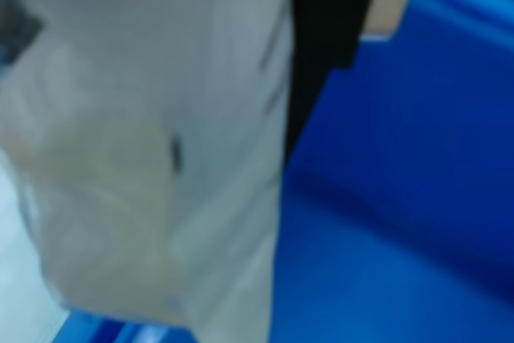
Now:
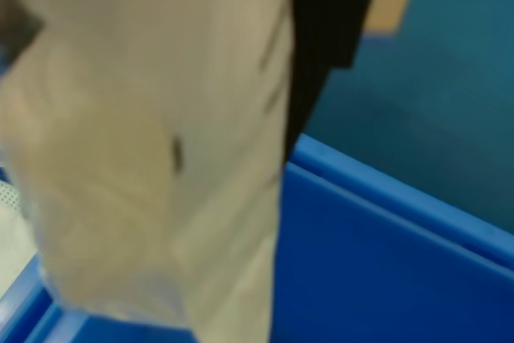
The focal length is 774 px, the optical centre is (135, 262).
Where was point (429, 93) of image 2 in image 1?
out of view
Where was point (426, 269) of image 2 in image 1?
out of view
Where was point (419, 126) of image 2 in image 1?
out of view
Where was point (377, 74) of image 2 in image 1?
out of view
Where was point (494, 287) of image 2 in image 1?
out of view
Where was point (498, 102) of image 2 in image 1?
out of view
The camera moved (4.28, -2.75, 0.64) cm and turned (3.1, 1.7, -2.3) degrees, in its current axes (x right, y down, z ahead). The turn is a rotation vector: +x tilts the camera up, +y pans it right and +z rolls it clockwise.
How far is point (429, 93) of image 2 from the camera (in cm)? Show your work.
In image 1: out of view, so can't triangulate
Depth by eye ~ 32.8 cm
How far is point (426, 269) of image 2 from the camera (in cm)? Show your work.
In image 1: out of view, so can't triangulate
Depth by eye ~ 25.5 cm
